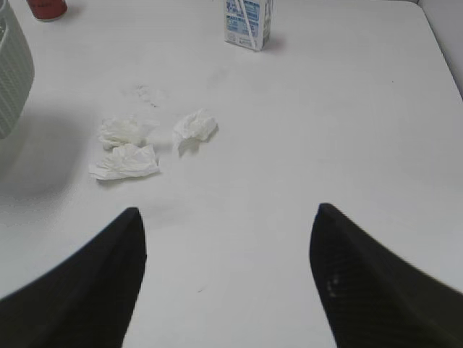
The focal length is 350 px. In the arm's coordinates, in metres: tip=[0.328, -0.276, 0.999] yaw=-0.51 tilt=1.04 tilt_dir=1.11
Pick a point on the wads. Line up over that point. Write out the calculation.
Wads: at (124, 163)
Going straight down, the gripper lands at: (246, 335)
Error right in the picture ≈ -0.120 m
Error up in the picture ≈ 0.165 m
Picture right, in the arm's axes = (cos(yaw), sin(yaw)) = (cos(-0.51), sin(-0.51)) = (0.873, -0.488)
Picture up, in the arm's axes = (-sin(yaw), cos(yaw)) = (0.488, 0.873)
Move = error right × picture right + error up × picture up = -0.120 × (0.873, -0.488) + 0.165 × (0.488, 0.873) = (-0.024, 0.203) m
New position = tip + move = (0.328, -0.276) + (-0.024, 0.203) = (0.304, -0.073) m
Length of the move = √((-0.024)² + 0.203²) = 0.204 m
Lined up to begin with (within 0.02 m)? 0.204 ≥ 0.02, so no
